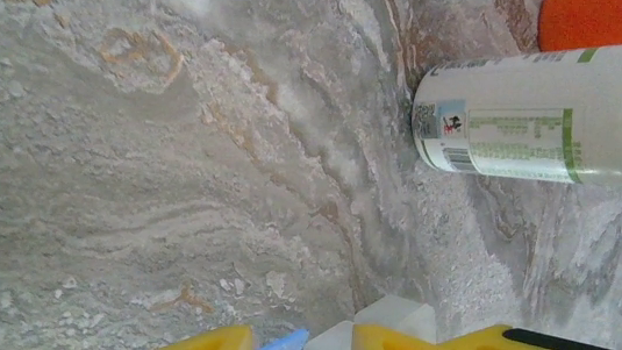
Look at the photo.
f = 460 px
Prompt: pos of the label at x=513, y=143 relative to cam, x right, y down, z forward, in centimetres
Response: 8.2, -1.3, 17.0

